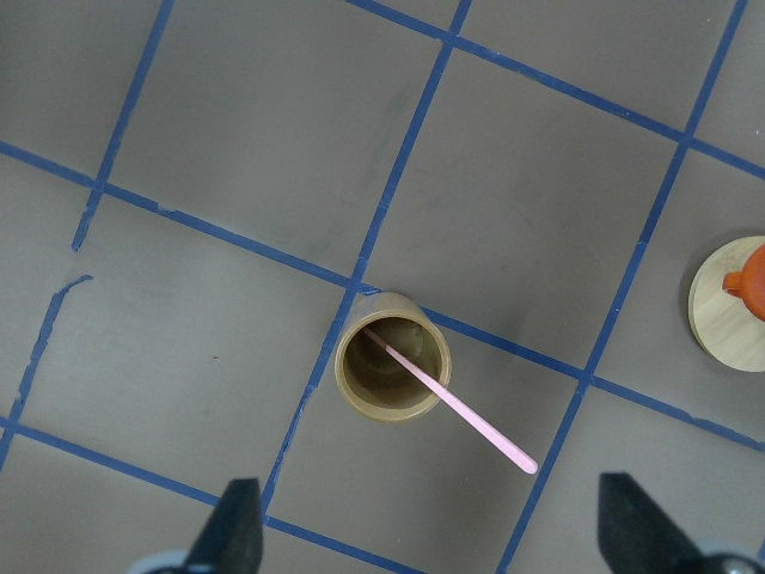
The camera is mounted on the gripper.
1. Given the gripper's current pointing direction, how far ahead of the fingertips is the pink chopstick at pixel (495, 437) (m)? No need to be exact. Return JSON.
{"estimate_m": 0.17}
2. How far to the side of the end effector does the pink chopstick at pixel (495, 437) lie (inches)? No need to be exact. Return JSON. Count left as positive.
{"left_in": -2}
